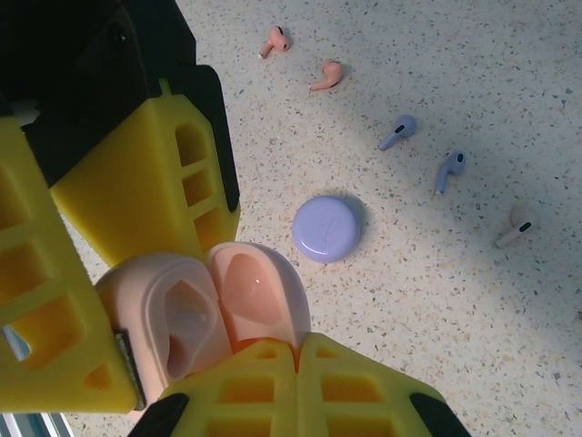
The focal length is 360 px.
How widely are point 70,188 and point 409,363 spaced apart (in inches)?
8.54

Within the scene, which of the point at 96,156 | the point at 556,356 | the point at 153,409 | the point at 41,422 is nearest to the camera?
the point at 153,409

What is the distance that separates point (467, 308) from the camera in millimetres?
231

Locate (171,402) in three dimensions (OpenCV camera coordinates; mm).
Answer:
(-21, 31, 60)

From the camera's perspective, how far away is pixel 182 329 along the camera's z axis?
0.261 feet

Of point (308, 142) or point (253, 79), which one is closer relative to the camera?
point (308, 142)

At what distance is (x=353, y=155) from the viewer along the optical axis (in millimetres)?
281

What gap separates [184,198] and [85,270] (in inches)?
1.17

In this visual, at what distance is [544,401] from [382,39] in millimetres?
287

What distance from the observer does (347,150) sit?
28.3cm

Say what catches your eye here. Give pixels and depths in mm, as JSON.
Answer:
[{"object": "table", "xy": [509, 364], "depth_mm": 216}, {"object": "pale beige case", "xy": [195, 319], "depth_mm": 82}, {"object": "round purple case", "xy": [327, 228], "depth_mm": 249}]

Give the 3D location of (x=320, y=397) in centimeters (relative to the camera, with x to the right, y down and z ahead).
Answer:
(0.5, 3.1, 6.2)

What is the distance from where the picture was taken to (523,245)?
23.2 centimetres

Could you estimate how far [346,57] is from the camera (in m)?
0.307

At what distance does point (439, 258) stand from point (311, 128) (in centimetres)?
14.4

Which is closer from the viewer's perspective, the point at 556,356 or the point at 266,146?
the point at 556,356

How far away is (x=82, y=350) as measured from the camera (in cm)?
6.4

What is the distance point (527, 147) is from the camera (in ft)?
0.811
